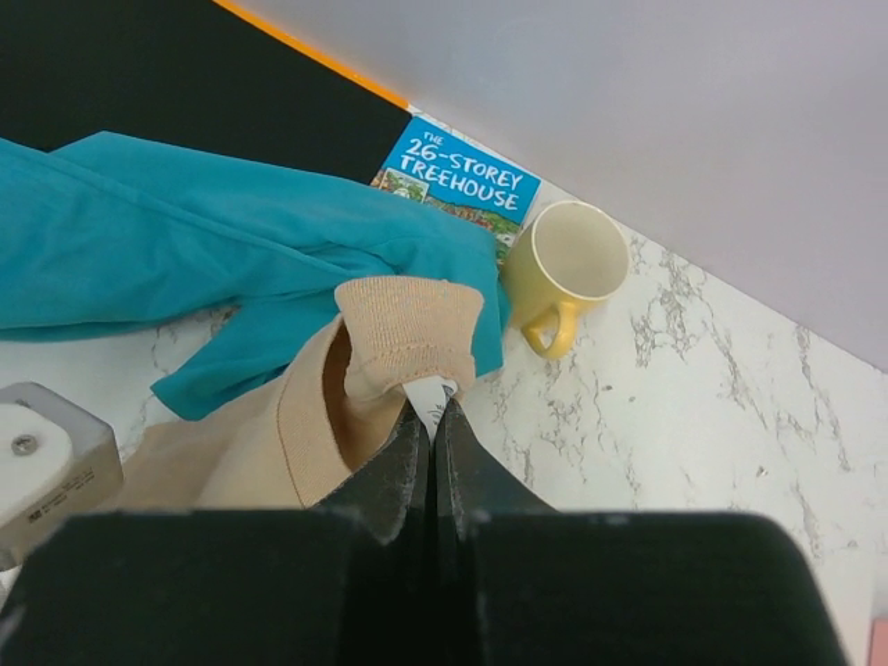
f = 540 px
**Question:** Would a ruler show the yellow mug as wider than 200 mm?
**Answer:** no

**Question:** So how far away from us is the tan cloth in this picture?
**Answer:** 171 mm

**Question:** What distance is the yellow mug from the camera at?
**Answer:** 431 mm

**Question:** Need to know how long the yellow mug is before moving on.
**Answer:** 111 mm

